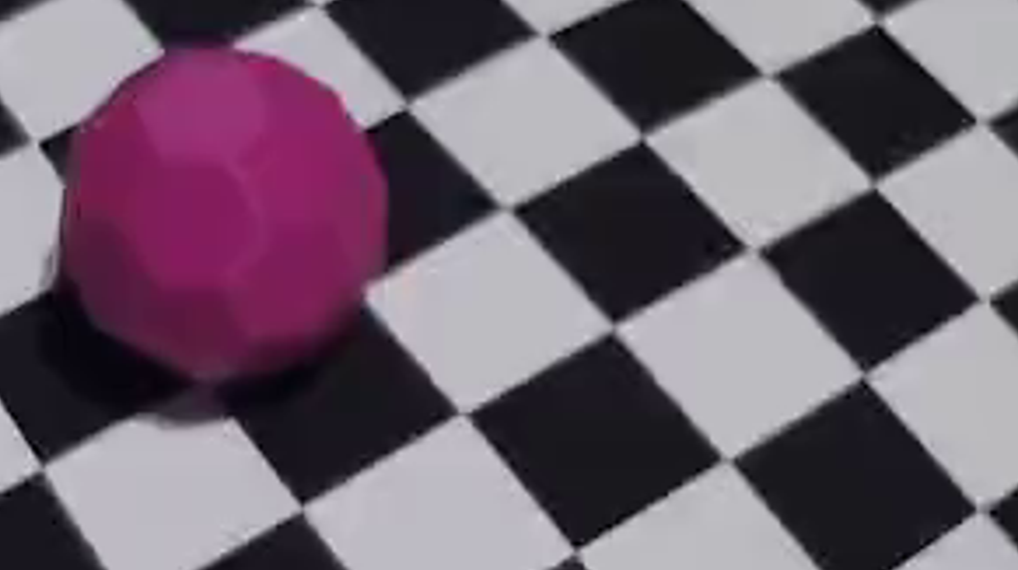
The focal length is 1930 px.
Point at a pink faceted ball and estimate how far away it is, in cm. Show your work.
Pixel: (229, 187)
Edge pixels: (79, 133), (360, 289)
Apparent size = √((360 - 79)² + (289 - 133)²) = 321 px
Real size ≈ 3.2 cm
Depth = focal length × real size / apparent size = 1930 × 3.2 / 321 = 19.2 cm
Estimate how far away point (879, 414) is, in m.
0.203
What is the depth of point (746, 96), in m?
0.228
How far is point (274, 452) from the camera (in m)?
0.201
